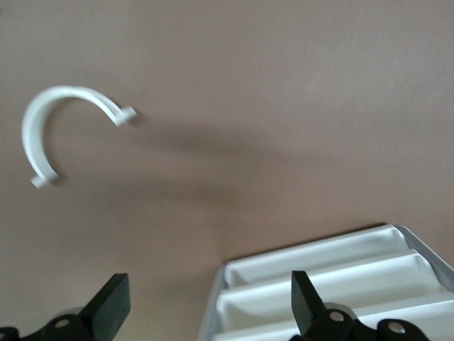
- In which lateral direction, left or right, does the white curved strip sit relative to the gripper?
- Left.
- For the hand to aim right at the white curved strip, up or down according to its camera?
- Up.
- remaining gripper advance to the white curved strip?
- About 23.5 cm.
